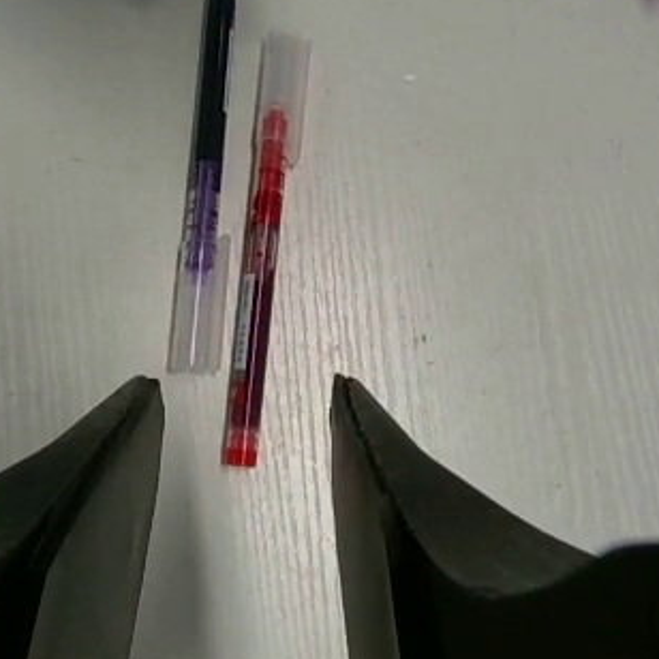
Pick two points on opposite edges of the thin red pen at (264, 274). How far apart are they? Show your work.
True span ≈ 14.3 cm
Opposite edges: (245, 467), (288, 35)
Span in pixels = sqrt((288 - 245)^2 + (467 - 35)^2) = 434 px
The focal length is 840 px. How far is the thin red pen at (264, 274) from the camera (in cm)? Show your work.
Depth = focal length * true span / span in pixels = 840 * 14.3 / 434 = 27.7 cm
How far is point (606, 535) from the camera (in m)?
0.26
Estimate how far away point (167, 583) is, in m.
0.24
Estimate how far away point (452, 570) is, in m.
0.07
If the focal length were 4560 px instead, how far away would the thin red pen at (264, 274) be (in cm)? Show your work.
Depth = focal length * true span / span in pixels = 4560 * 14.3 / 434 = 150.2 cm
